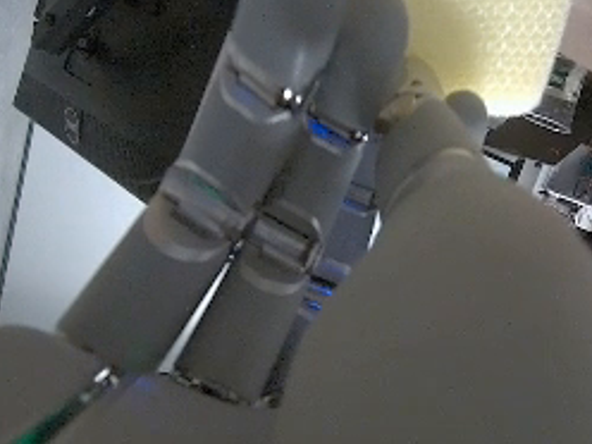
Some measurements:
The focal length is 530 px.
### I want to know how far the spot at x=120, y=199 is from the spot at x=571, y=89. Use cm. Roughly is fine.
Approximately 200 cm.

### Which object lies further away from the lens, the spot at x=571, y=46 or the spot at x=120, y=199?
The spot at x=120, y=199.

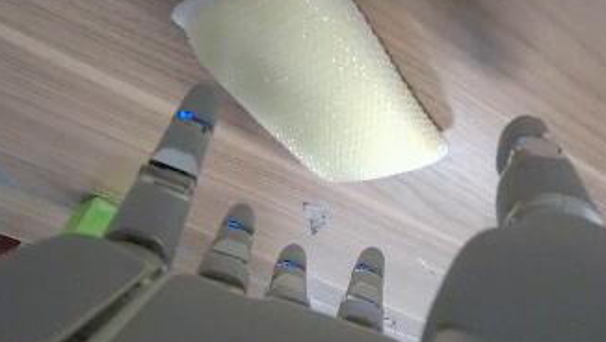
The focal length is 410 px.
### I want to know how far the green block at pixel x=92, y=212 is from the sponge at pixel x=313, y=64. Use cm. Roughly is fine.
Approximately 32 cm.

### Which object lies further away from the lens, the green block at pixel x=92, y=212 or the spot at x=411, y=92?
The green block at pixel x=92, y=212.

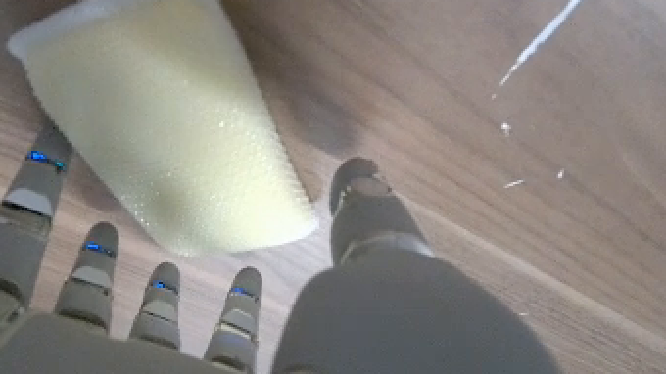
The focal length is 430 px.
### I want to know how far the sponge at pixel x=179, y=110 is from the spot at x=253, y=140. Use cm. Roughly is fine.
Approximately 3 cm.

